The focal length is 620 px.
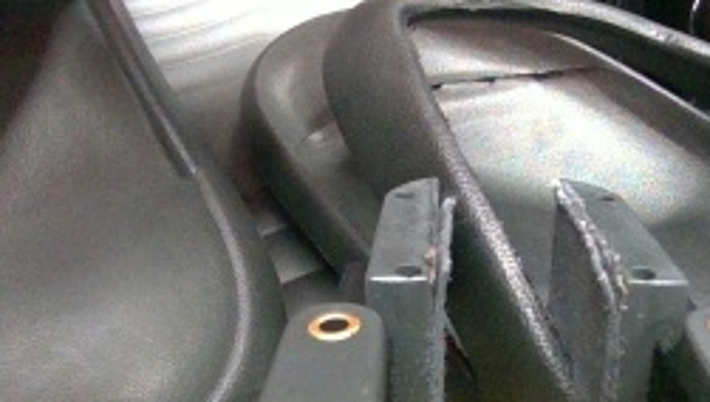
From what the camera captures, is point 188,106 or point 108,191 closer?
point 108,191

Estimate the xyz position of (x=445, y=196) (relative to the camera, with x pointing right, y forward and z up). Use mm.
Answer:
(16, 108, 1)

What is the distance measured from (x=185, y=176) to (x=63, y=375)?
52mm

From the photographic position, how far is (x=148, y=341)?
5.51 inches

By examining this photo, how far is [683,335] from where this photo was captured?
67 mm

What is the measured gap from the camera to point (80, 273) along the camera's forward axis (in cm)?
15.2

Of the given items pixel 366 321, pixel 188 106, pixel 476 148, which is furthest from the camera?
pixel 188 106

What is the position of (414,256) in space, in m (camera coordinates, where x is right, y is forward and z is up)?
(0.008, 0.081, -0.007)

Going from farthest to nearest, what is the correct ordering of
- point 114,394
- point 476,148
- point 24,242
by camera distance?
point 476,148 > point 24,242 > point 114,394

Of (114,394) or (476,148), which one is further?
(476,148)

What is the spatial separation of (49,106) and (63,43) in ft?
0.076

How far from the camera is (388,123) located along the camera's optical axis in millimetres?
141

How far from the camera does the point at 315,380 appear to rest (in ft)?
0.207

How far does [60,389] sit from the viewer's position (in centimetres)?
13.5

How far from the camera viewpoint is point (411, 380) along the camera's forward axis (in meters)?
0.076

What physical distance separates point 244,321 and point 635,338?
0.295ft

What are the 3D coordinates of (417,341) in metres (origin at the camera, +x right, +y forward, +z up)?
(0.008, 0.076, -0.017)

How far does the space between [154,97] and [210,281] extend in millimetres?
55

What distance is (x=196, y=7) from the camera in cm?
27.2

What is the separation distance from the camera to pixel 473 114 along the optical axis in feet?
0.601

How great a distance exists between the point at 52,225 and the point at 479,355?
0.374 ft

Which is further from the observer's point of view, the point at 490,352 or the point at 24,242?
the point at 24,242
